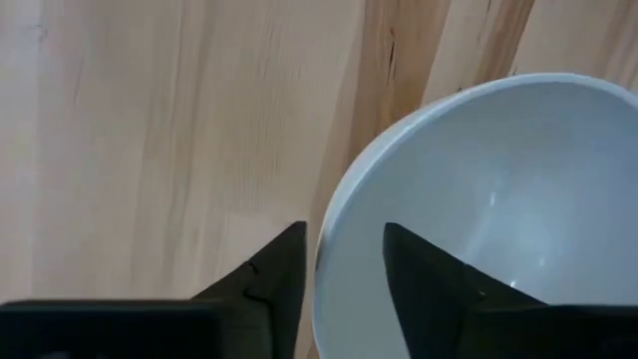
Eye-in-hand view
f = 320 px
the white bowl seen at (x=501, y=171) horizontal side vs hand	right
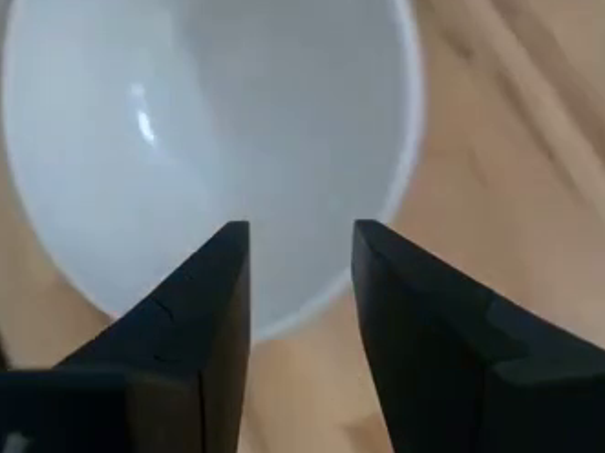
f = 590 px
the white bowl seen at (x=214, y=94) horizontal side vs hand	left
